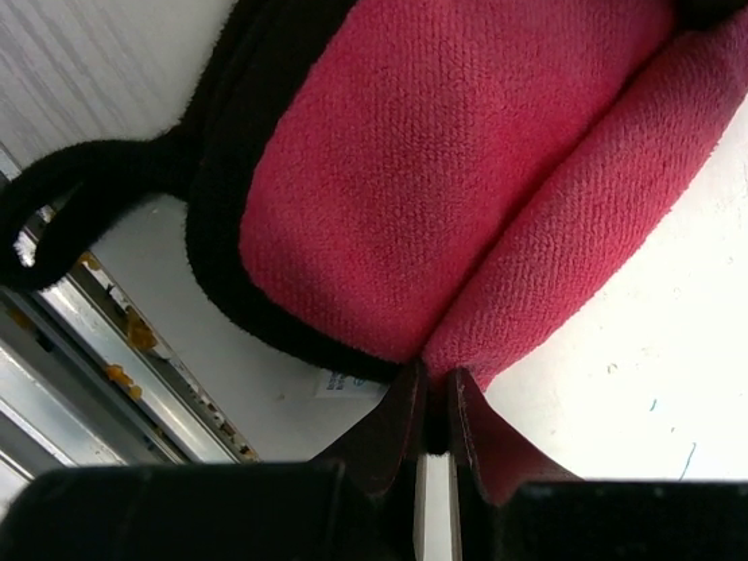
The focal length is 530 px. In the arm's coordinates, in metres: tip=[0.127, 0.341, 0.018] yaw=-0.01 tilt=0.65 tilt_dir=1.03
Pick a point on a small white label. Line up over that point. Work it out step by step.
Small white label: at (333, 385)
Spot straight below the gripper: (422, 358)
Error right in the picture ≈ -0.027 m
Error up in the picture ≈ -0.004 m
Picture right, in the arm's axes = (cos(yaw), sin(yaw)) = (cos(-0.01), sin(-0.01)) = (1.000, -0.010)
Picture up, in the arm's axes = (-sin(yaw), cos(yaw)) = (0.010, 1.000)
Move = error right * picture right + error up * picture up = -0.027 * (1.000, -0.010) + (-0.004) * (0.010, 1.000) = (-0.027, -0.004) m
Target = tip + move = (0.127, 0.341) + (-0.027, -0.004) = (0.100, 0.337) m
Distance to move = sqrt((-0.027)^2 + (-0.004)^2) = 0.027 m
Lined up to begin with (within 0.02 m)? 0.027 >= 0.02, so no
